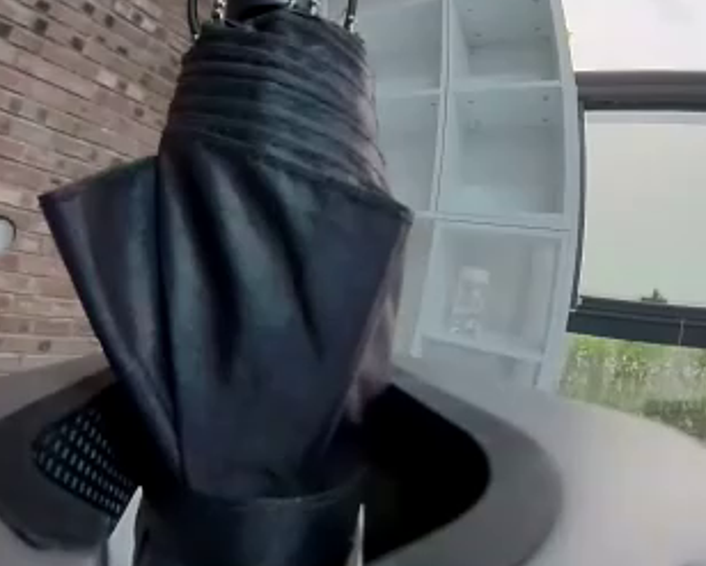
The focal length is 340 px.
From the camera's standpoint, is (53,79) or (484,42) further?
(484,42)

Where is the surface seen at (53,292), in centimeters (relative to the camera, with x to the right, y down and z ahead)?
(-80.2, 7.6, 74.7)

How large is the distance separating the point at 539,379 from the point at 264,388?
73.2 centimetres

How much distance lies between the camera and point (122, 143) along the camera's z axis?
79.7 centimetres

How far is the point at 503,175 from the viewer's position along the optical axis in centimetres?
92.0

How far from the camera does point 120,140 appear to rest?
79.0cm

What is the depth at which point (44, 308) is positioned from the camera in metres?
0.734

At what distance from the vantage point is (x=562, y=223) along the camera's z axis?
66.0 cm

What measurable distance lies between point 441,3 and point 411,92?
29.3cm

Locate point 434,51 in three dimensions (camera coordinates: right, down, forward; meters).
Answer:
(0.305, -0.728, 0.985)

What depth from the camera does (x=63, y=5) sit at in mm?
493

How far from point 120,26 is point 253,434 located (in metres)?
1.137

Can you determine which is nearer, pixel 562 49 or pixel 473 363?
pixel 562 49

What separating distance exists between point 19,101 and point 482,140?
1.253 m

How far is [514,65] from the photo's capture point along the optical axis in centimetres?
89.0

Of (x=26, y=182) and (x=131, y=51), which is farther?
(x=131, y=51)

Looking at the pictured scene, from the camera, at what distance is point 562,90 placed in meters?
0.643

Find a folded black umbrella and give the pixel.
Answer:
(246,248)
